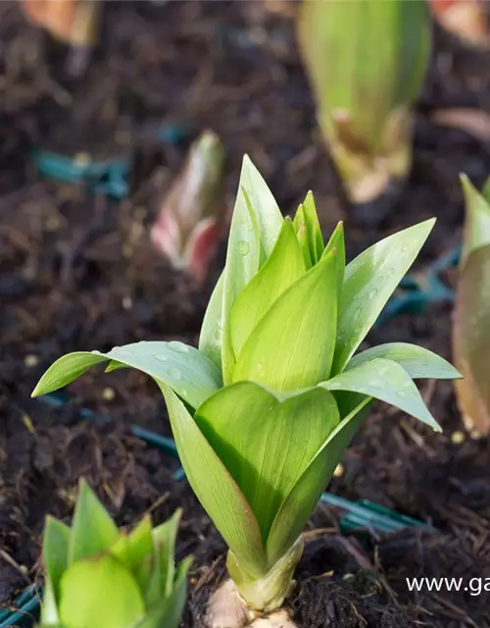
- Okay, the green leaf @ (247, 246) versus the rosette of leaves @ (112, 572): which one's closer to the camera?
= rosette of leaves
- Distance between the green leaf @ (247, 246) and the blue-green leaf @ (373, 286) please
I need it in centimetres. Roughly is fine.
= 5
